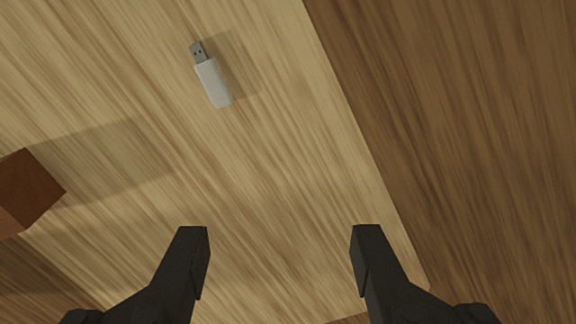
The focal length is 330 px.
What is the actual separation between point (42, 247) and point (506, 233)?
0.43 metres

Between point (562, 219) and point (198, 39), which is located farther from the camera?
point (562, 219)

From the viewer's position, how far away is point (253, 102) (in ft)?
0.78

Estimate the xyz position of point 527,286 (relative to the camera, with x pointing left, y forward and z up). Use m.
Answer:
(-0.236, 0.325, -0.123)

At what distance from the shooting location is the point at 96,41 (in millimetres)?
220

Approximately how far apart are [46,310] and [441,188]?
431mm

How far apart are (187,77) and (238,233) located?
0.14m

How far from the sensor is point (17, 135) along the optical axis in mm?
258

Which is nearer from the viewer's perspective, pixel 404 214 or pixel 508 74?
pixel 508 74

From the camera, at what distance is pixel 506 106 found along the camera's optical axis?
0.23 metres

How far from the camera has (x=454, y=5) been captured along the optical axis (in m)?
0.20

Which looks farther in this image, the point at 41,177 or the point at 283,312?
the point at 283,312

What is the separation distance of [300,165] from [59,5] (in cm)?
19.2

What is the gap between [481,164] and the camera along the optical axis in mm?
258

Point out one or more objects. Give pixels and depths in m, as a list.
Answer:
- plug (211, 76): 0.220 m

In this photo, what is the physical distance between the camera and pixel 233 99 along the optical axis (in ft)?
0.77

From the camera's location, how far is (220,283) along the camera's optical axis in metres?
0.34

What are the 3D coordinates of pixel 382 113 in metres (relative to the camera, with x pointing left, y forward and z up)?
(-0.068, 0.240, 0.035)
